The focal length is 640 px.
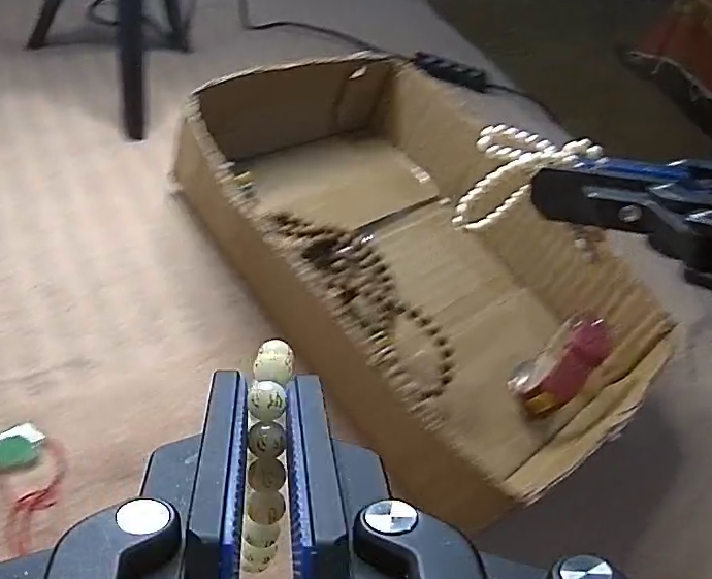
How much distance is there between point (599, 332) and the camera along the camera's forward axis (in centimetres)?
29.7

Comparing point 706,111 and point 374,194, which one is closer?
point 374,194

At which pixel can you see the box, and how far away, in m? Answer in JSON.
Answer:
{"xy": [477, 489], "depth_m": 0.237}

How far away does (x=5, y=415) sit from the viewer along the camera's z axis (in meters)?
0.241

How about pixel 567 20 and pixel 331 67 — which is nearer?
pixel 331 67

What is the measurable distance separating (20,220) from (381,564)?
0.300 metres

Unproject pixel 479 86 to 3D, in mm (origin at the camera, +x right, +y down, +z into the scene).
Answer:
(112, -176, 535)

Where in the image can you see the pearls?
[508,180]

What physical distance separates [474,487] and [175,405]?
13.4 cm

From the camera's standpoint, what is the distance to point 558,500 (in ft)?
1.004

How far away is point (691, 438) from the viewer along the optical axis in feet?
1.190

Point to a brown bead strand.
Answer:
[363,293]

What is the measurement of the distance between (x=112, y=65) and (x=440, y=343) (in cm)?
30.0

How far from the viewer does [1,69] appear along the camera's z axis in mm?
377

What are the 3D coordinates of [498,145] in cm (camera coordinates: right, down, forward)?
(5.1, -5.0, 21.6)

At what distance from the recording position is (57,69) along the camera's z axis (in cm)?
39.4

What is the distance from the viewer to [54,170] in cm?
33.6

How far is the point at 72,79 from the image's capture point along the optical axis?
1.290 feet

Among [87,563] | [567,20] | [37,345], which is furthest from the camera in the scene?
[567,20]

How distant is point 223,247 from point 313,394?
0.747 ft
